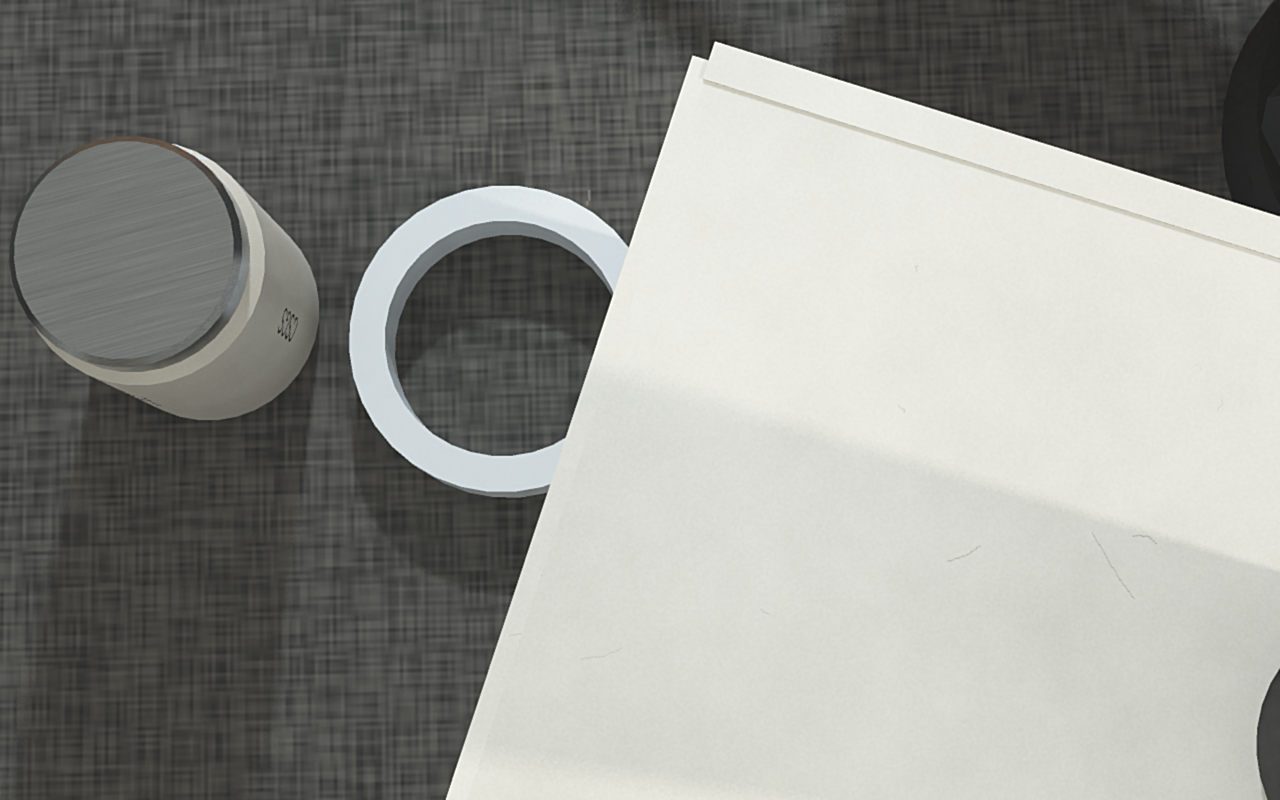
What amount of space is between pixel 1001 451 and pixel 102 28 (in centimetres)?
41.9

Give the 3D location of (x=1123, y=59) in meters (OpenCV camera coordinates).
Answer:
(0.161, -0.113, 0.742)

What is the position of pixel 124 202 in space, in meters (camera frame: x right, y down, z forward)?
(-0.144, -0.055, 0.625)

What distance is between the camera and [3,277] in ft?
2.44

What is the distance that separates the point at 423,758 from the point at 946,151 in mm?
341

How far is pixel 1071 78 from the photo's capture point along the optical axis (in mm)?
742

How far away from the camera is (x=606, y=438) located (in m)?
0.45

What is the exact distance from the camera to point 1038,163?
45.4cm

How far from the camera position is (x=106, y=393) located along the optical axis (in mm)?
738

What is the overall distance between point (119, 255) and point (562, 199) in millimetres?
154

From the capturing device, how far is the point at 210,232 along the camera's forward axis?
62.3cm

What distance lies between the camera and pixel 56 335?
24.46 inches

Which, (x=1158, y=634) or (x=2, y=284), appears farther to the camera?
(x=2, y=284)

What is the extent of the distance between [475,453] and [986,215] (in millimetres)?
288

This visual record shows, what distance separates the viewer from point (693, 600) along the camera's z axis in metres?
0.45

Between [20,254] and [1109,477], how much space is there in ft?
1.07

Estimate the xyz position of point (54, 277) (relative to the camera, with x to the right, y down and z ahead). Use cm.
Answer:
(-16.3, -3.4, 62.3)

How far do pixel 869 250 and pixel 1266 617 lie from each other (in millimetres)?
107

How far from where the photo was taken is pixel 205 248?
2.044 ft

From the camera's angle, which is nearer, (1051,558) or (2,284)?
(1051,558)
